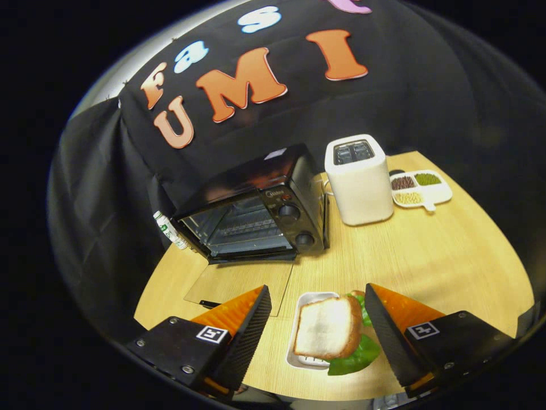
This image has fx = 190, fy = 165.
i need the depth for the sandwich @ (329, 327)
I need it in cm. 16
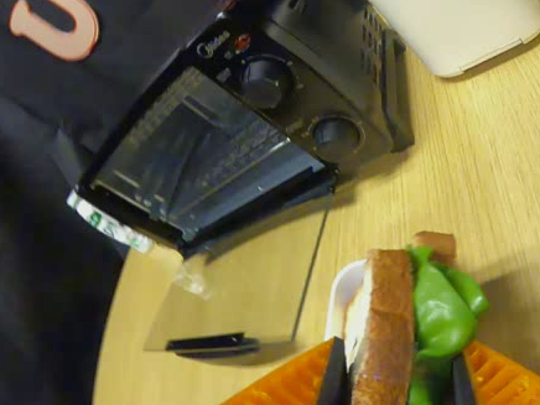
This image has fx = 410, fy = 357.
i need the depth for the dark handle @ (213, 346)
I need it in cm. 33
